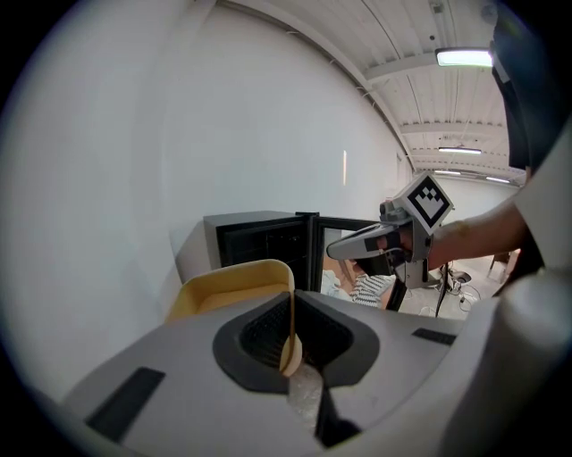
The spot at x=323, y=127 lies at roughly 99.4 cm from the camera.
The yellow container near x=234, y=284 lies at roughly 15.6 cm from the camera.
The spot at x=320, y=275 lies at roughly 57.3 cm from the camera.
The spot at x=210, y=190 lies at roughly 60.1 cm from the camera.
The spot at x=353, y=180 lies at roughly 139.9 cm from the camera.
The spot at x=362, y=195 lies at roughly 157.8 cm from the camera.
